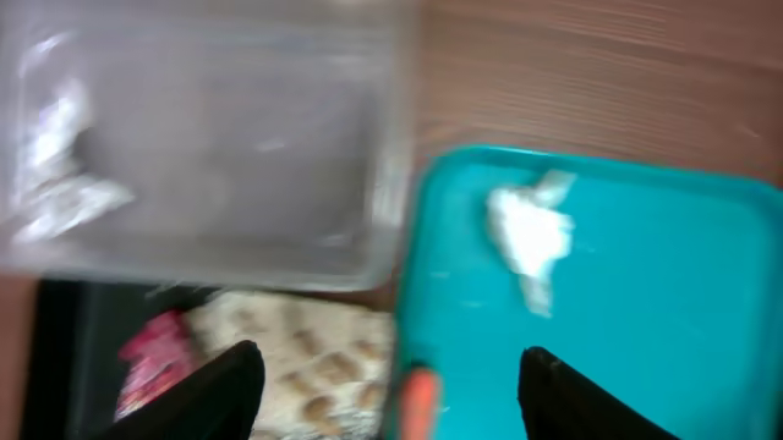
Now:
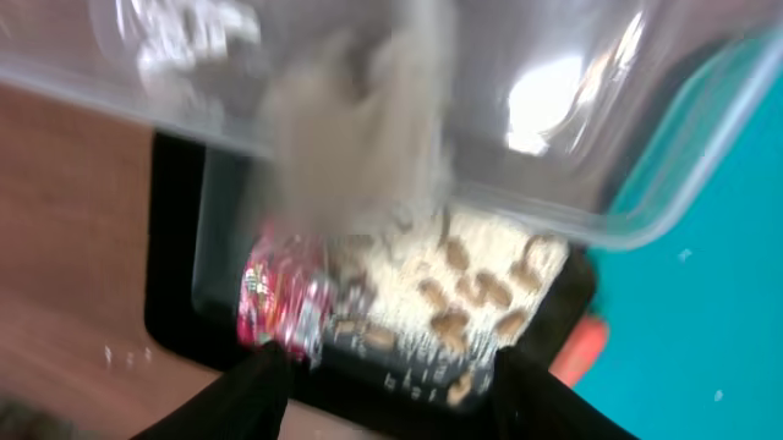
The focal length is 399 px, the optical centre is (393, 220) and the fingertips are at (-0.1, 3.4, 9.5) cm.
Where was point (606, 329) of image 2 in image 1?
[438, 381]
